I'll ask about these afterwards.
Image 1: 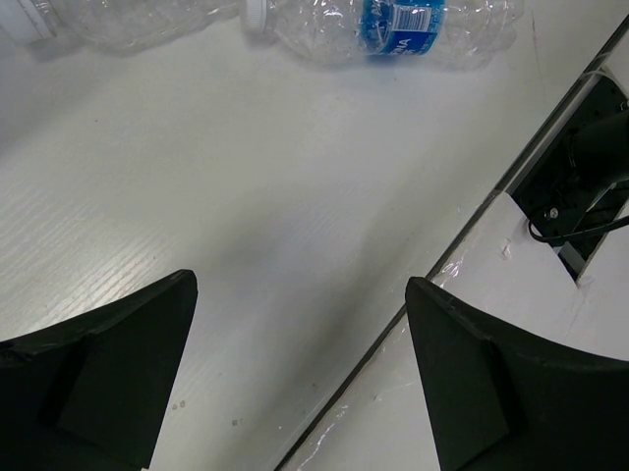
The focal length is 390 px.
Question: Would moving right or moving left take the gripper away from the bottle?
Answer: left

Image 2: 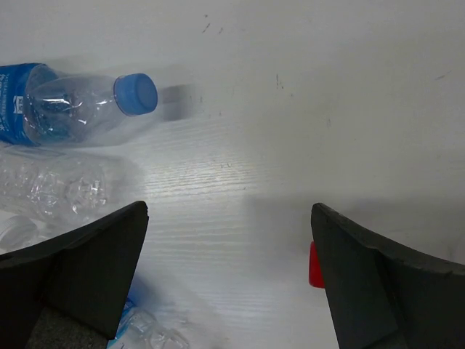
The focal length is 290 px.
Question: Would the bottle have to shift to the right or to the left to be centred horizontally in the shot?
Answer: right

